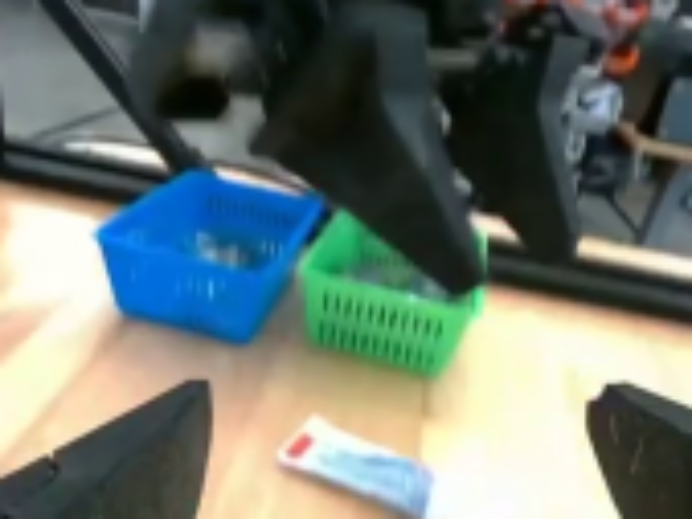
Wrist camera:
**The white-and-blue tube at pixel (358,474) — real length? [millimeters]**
101mm

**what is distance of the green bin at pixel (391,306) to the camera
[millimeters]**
370mm

